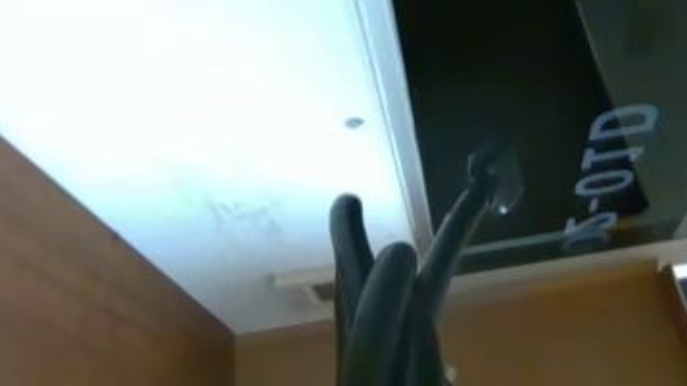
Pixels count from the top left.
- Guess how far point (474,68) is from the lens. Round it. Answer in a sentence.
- The distance between the lens and point (474,68) is 70 cm.
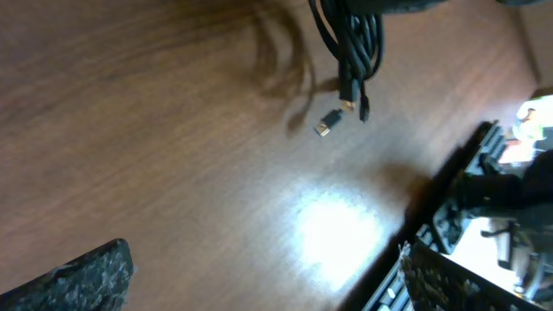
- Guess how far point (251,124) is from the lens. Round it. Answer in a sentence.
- The distance between the lens and point (251,124) is 29 cm.
